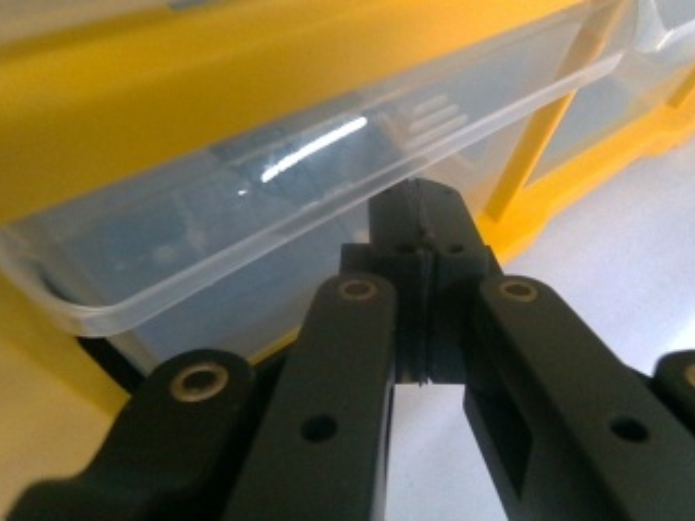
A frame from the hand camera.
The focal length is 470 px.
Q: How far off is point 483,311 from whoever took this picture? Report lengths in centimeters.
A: 7.8 cm.
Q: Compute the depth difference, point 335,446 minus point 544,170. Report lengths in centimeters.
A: -12.4 cm.
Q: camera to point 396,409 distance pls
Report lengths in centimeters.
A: 14.8 cm.
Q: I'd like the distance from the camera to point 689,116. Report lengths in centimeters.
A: 20.3 cm.
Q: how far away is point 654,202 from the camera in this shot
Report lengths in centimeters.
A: 20.6 cm.
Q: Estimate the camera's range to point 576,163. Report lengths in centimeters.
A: 18.1 cm.
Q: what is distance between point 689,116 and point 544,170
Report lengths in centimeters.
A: 9.0 cm.
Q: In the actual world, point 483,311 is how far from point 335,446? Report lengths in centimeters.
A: 3.7 cm.
